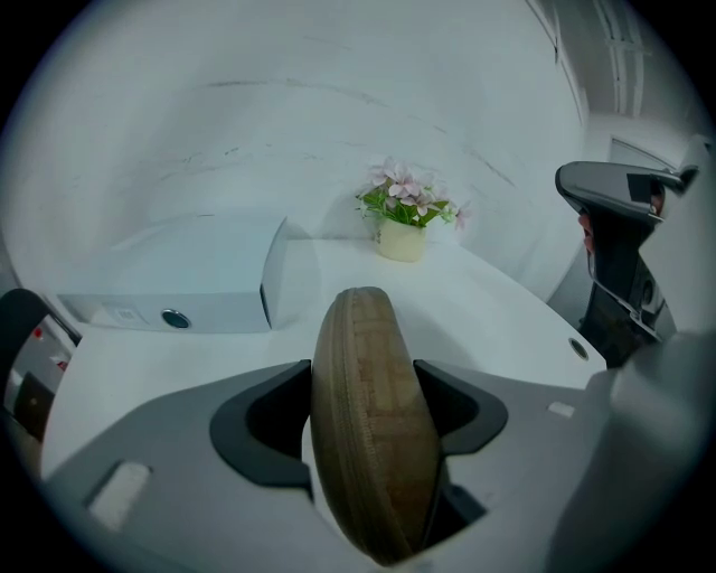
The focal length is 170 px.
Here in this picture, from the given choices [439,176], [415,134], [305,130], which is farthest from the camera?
[439,176]

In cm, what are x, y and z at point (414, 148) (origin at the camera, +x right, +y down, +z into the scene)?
(12.7, -31.4, 31.7)

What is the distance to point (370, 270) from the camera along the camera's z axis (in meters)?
0.296

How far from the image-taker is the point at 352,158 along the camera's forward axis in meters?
0.295

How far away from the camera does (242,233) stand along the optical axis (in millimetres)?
188

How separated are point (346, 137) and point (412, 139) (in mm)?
155

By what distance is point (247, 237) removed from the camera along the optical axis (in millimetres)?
179

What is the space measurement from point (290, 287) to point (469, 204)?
1.906 ft

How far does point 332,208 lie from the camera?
0.344m

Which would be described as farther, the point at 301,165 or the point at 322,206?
the point at 322,206

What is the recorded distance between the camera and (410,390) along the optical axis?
0.224 ft

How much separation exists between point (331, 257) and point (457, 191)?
0.425m

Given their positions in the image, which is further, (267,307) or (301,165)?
(301,165)

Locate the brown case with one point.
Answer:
(374, 438)

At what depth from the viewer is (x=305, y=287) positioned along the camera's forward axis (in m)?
0.227

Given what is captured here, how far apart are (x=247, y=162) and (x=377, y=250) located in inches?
12.33

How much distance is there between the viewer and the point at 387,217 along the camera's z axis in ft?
1.026

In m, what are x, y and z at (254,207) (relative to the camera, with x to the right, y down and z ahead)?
(-0.204, -0.150, 0.282)
